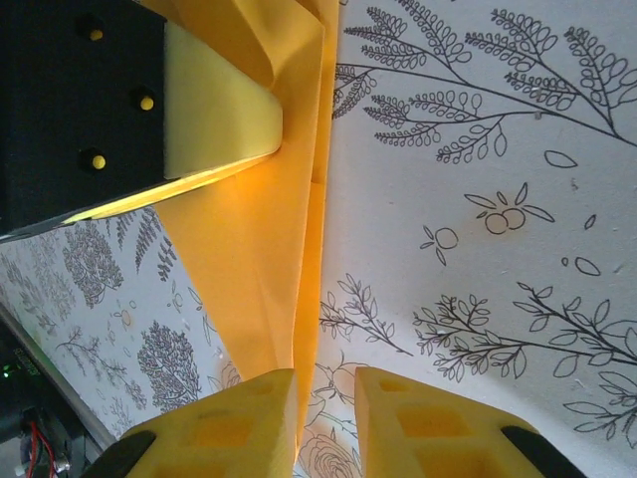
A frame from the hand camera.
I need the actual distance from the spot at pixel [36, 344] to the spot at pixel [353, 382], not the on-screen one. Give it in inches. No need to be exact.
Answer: about 13 inches
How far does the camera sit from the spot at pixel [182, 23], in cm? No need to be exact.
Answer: about 14 centimeters
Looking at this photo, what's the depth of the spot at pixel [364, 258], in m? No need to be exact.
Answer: about 0.12 meters
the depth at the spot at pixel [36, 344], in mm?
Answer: about 331 millimeters
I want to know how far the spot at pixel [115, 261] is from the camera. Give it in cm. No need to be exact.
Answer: about 21 centimeters
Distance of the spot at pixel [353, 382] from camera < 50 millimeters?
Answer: nope
